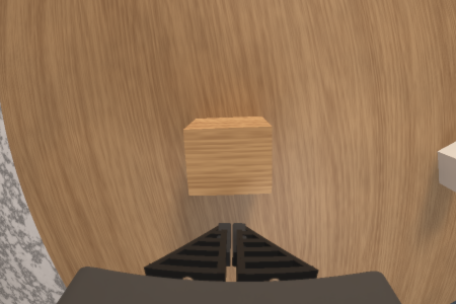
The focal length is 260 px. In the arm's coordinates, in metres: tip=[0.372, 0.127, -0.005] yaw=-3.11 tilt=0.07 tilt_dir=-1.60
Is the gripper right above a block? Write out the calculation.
Block: at (228, 156)
Going straight down, the gripper lands at: (232, 183)
Offset right in the image ≈ -0.003 m
Offset up in the image ≈ 0.040 m
Image right, in the arm's axes = (cos(yaw), sin(yaw)) = (cos(-3.11), sin(-3.11)) = (-1.000, -0.032)
Image up, in the arm's axes = (-sin(yaw), cos(yaw)) = (0.032, -1.000)
Move = offset right * image right + offset up * image up = -0.003 * (-1.000, -0.032) + 0.040 * (0.032, -1.000) = (0.004, -0.040) m
Target = tip + move = (0.372, 0.127) + (0.004, -0.040) = (0.376, 0.087) m
Distance to move = sqrt(0.004^2 + (-0.040)^2) = 0.040 m
Lined up (within 0.02 m)? 0.040 >= 0.02, so no
